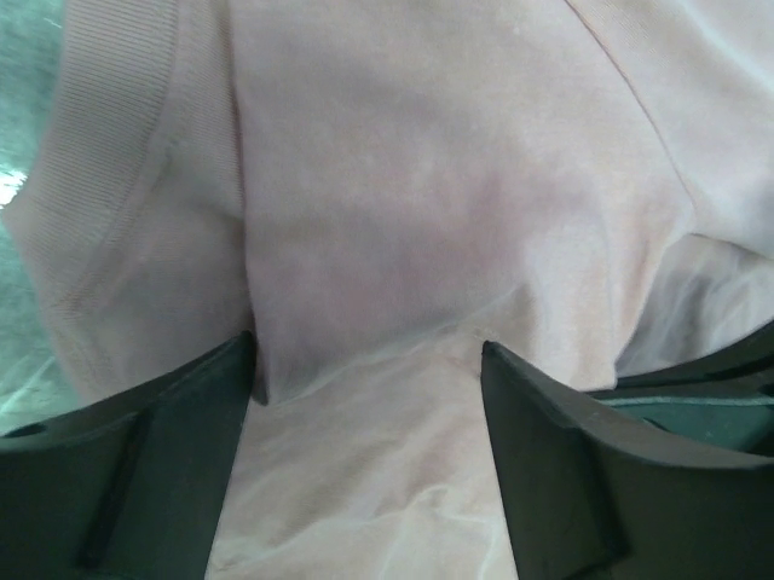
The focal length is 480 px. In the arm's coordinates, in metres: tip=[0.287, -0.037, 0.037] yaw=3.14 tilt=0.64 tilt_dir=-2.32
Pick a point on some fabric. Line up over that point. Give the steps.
Fabric: pixel (382, 186)
Where the gripper would land: (359, 341)
Offset right in the image ≈ 0.016 m
Offset up in the image ≈ 0.045 m
Image right, in the arm's axes = (cos(yaw), sin(yaw)) = (cos(3.14), sin(3.14)) = (-1.000, 0.002)
Image up, in the arm's axes = (-sin(yaw), cos(yaw)) = (-0.002, -1.000)
Move = offset right × image right + offset up × image up = 0.016 × (-1.000, 0.002) + 0.045 × (-0.002, -1.000) = (-0.016, -0.045) m
Target = tip + move = (0.287, -0.037) + (-0.016, -0.045) = (0.271, -0.082) m
Length of the move = √((-0.016)² + (-0.045)²) = 0.048 m
Lined up before the move (within 0.02 m)? 0.048 ≥ 0.02, so no
